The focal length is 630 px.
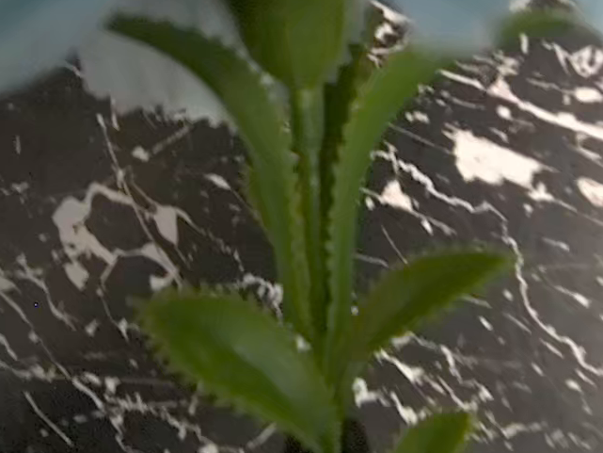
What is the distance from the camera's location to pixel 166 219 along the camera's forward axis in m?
0.18

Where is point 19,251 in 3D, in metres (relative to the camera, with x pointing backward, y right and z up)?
(-0.193, -0.082, -0.005)

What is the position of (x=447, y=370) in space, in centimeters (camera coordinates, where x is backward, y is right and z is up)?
(-16.6, 3.7, -3.2)

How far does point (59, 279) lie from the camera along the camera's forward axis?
192mm

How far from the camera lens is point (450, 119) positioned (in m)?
0.15

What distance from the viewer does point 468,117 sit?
0.14 meters

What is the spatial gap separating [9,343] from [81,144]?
0.07 metres

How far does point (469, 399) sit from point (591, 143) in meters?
0.07

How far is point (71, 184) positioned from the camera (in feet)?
0.60

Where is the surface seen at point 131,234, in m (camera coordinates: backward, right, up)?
(-0.180, -0.047, 0.000)

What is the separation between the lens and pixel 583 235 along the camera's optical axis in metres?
0.15

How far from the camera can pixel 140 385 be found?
0.638 feet

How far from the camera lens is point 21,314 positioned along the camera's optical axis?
0.655ft

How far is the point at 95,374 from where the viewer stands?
0.650ft
